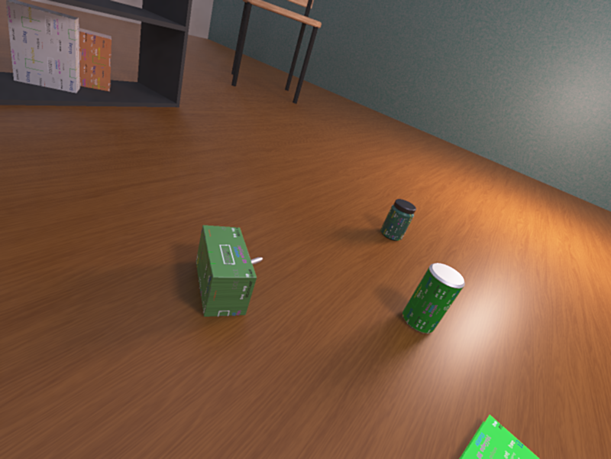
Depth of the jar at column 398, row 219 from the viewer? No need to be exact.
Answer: roughly 36 inches
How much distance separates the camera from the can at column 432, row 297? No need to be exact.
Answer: roughly 24 inches
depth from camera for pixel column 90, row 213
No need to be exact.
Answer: roughly 26 inches
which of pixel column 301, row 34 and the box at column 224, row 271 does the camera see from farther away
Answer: pixel column 301, row 34
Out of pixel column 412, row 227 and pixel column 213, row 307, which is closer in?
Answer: pixel column 213, row 307
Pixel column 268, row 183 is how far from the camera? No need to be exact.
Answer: roughly 40 inches
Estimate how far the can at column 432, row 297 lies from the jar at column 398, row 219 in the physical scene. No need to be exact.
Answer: roughly 13 inches
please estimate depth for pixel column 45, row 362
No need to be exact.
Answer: roughly 16 inches
